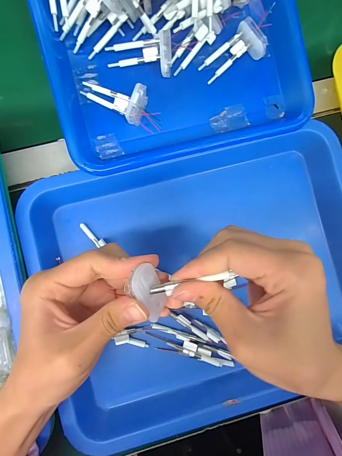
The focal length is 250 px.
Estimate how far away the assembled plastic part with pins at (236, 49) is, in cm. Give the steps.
Edges: (207, 82), (266, 37)
Physical size ≈ 7.7 cm
Size in pixels = √((266 − 207)² + (82 − 37)²) = 74 px
Depth = focal length × physical size ÷ size in pixels = 250 × 7.7 ÷ 74 = 26.0 cm
